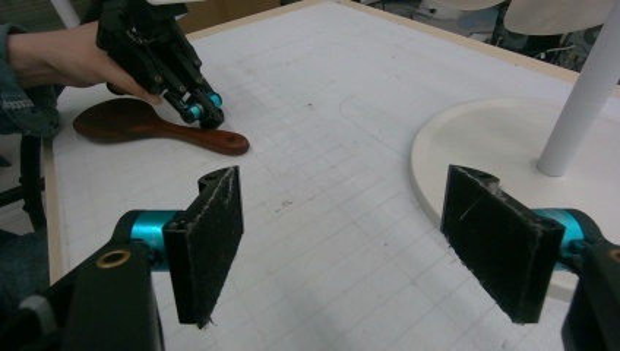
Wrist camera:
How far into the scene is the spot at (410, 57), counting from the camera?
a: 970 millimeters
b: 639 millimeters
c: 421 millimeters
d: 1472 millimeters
c
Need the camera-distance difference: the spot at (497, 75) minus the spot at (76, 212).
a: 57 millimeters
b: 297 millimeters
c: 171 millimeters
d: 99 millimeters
d
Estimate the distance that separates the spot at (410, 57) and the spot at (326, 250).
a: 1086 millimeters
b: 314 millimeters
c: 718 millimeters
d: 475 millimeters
b
